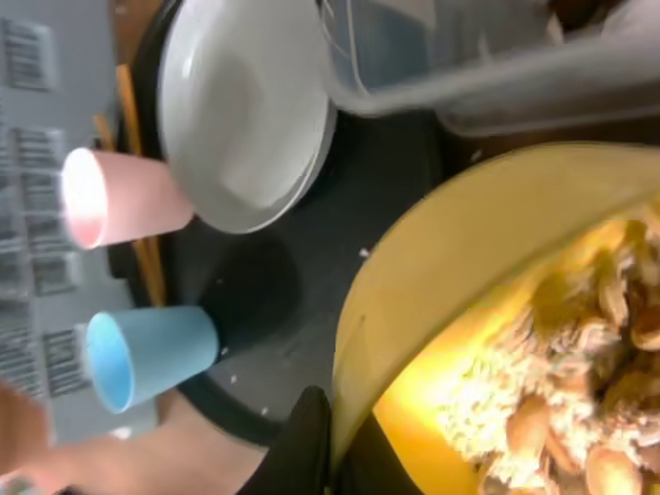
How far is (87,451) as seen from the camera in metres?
0.639

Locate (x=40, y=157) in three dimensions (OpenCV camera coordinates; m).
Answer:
(-0.271, -0.084, 0.416)

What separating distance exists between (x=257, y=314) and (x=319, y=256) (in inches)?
3.35

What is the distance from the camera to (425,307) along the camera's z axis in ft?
0.247

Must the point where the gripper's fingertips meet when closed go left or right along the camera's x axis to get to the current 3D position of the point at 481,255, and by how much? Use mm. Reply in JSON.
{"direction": "right", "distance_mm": 26}

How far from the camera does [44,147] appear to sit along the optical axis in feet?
1.372

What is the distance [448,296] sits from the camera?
0.073m

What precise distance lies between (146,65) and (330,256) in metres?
0.255

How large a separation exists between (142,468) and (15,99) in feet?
1.370

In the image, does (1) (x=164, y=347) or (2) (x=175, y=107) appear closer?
(1) (x=164, y=347)

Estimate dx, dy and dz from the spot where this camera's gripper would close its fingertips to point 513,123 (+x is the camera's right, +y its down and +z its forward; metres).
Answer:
(0.085, -0.092, 0.111)

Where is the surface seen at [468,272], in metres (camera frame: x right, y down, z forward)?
(0.023, 0.004, 0.074)

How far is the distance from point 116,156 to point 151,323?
13.1 centimetres

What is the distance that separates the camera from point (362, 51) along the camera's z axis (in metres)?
0.158

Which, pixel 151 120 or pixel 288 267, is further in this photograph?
pixel 151 120

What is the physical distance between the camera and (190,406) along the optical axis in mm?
438

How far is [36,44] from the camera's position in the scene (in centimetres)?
41.4

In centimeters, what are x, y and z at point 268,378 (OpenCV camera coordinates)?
(-4.8, 10.4, 35.3)

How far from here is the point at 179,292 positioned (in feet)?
1.397

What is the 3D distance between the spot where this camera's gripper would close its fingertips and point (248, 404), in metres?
0.304

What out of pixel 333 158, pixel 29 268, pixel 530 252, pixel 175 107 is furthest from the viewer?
pixel 29 268

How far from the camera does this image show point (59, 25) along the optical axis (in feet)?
1.392

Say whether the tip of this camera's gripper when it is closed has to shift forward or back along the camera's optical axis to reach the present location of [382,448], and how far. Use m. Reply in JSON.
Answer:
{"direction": "back", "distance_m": 0.028}

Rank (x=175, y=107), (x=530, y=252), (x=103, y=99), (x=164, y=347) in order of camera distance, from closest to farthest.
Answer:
(x=530, y=252)
(x=164, y=347)
(x=175, y=107)
(x=103, y=99)

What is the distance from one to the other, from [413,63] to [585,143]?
8.4 centimetres

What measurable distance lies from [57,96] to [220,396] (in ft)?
1.049

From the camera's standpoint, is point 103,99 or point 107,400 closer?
point 107,400
